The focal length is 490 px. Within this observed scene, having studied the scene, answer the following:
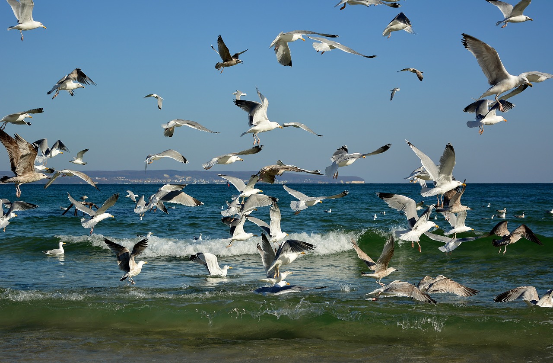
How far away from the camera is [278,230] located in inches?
389

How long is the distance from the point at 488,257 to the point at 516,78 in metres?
7.15

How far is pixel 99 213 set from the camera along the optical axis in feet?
37.1

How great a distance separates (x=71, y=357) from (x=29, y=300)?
322 cm

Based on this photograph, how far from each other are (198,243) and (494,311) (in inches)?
429

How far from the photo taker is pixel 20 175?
9.41 meters

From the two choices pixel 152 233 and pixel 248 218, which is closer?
pixel 248 218

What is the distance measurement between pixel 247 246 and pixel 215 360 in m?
9.90

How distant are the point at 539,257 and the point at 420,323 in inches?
305

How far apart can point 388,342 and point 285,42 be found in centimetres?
594

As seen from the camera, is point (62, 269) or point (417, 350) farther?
point (62, 269)

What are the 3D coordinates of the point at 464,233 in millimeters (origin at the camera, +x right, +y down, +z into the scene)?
(6589, 1816, 17188)

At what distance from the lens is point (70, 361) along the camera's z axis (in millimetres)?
6375

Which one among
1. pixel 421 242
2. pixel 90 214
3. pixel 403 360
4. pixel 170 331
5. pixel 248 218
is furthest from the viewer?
pixel 421 242

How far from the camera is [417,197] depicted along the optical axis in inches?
1901

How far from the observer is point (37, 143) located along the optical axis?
1198 cm

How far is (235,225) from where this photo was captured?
436 inches

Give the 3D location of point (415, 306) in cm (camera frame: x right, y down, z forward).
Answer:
(240, 215, 846)

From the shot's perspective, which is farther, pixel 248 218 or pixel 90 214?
pixel 90 214

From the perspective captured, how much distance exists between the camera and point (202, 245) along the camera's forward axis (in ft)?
55.1

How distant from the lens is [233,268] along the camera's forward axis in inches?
522

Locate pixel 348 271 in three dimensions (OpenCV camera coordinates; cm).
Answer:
(185, 231, 1262)

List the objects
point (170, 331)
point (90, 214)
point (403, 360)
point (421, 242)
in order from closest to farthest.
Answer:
point (403, 360)
point (170, 331)
point (90, 214)
point (421, 242)
